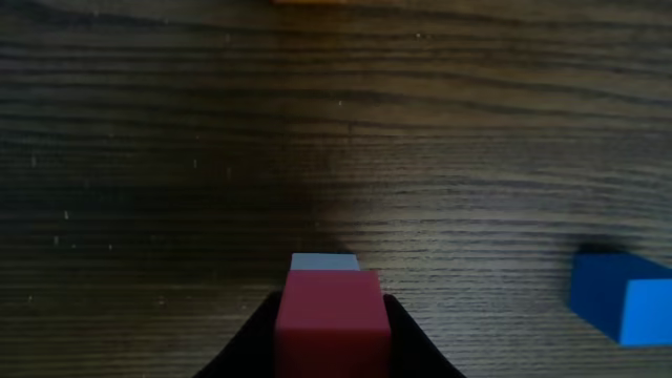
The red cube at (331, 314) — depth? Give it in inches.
about 3.0 in
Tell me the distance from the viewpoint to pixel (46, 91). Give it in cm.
about 12.3 cm
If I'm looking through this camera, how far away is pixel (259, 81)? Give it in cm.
about 12.7 cm
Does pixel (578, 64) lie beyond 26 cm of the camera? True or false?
false
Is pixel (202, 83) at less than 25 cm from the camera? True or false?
true
